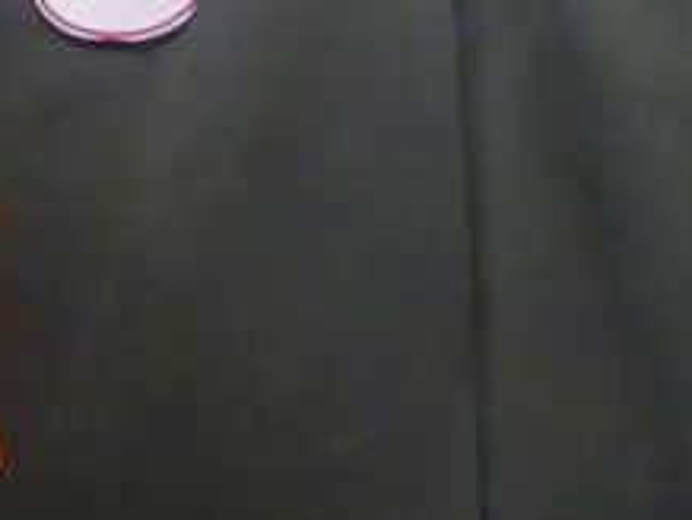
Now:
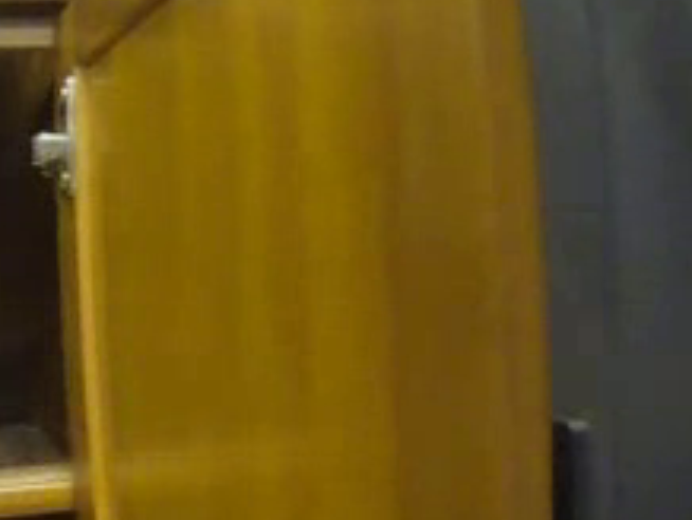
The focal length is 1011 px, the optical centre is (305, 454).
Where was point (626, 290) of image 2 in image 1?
[506, 355]
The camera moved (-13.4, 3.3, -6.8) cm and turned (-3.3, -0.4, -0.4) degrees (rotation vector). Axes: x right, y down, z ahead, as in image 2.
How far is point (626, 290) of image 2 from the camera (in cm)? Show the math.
Match in image 1: (506, 355)
Lens distortion: too large to triangulate
Depth ~ 99.2 cm
